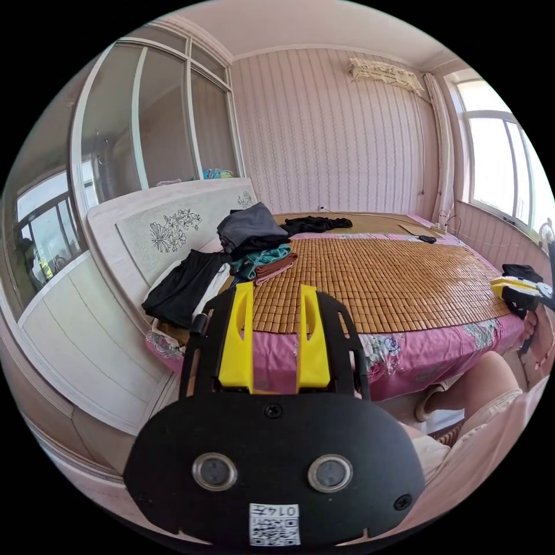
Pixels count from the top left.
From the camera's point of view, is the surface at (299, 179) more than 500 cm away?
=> No
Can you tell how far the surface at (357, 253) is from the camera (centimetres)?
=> 100.3 cm
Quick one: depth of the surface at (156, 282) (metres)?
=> 0.636 m
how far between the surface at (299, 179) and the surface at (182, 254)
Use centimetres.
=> 192.7 cm
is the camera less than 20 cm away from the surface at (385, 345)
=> No
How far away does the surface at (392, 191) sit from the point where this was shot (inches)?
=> 71.9 in
